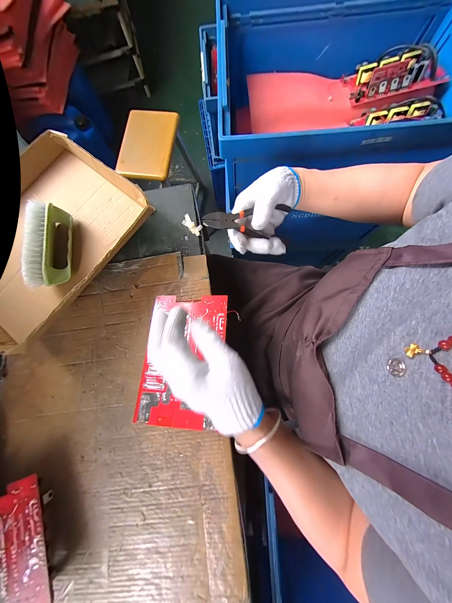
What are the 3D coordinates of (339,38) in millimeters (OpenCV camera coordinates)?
(275, -638, 487)

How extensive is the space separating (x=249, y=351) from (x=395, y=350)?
0.330 m

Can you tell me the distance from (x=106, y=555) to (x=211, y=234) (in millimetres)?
1170

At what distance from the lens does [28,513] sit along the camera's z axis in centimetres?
28.8

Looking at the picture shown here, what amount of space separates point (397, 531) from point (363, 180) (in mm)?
386

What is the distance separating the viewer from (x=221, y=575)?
29.7 centimetres

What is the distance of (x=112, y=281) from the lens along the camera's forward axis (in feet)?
1.269

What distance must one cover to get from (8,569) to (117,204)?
0.546 metres

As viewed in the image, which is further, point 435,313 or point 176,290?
point 176,290

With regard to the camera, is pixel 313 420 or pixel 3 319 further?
pixel 3 319

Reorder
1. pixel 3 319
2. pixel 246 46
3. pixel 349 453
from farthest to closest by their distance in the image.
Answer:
pixel 246 46, pixel 3 319, pixel 349 453

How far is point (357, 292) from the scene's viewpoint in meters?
0.204

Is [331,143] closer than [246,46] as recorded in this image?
Yes

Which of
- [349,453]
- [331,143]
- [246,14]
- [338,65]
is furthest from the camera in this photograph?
[338,65]

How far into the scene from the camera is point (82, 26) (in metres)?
1.003

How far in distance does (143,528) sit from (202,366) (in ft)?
1.080

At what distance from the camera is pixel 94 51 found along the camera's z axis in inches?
43.24

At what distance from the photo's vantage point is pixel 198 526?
311 millimetres

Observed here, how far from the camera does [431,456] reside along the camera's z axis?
0.131 m

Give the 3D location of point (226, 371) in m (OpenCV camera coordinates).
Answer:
(0.000, 0.068, 0.197)

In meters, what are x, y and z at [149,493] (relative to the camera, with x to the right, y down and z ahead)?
(-0.123, 0.311, 0.324)

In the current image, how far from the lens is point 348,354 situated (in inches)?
7.90

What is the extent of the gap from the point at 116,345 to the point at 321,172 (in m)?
0.451
